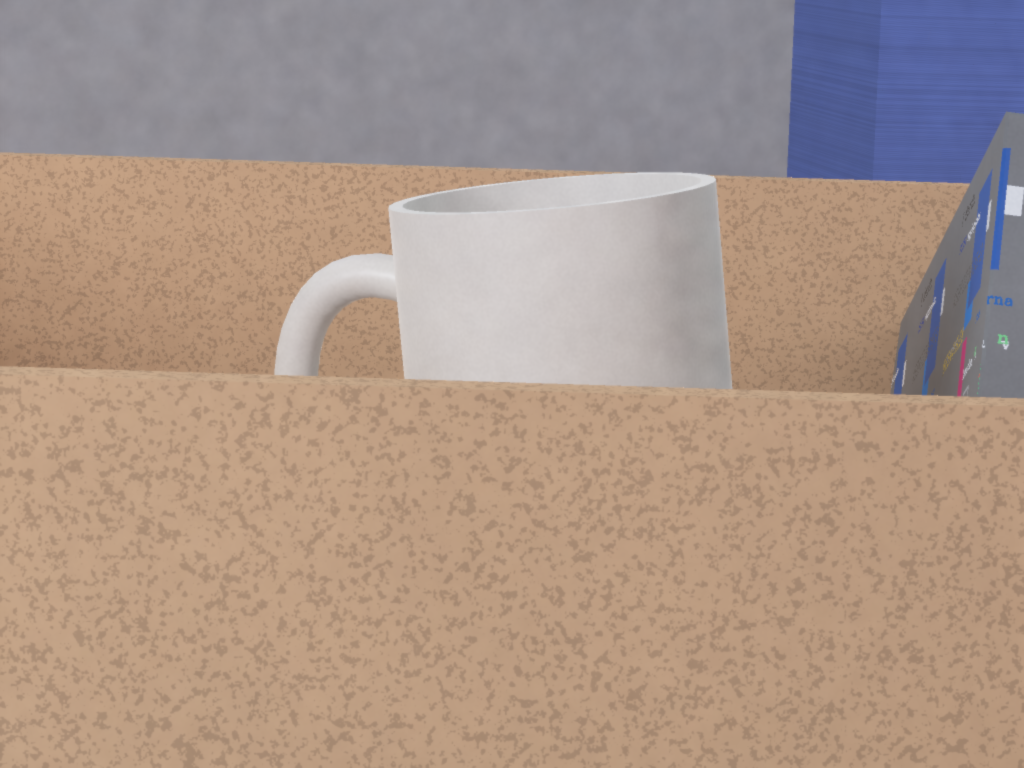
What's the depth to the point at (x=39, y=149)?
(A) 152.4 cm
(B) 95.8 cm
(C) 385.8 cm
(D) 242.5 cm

(C) 385.8 cm

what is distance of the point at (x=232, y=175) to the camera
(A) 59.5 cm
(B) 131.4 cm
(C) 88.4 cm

(C) 88.4 cm

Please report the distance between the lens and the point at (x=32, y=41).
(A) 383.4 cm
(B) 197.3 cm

(A) 383.4 cm

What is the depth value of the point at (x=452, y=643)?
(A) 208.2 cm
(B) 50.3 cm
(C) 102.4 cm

(B) 50.3 cm

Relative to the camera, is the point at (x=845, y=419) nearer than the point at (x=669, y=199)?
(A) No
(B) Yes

(B) Yes

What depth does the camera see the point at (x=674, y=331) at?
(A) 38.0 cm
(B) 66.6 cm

(B) 66.6 cm

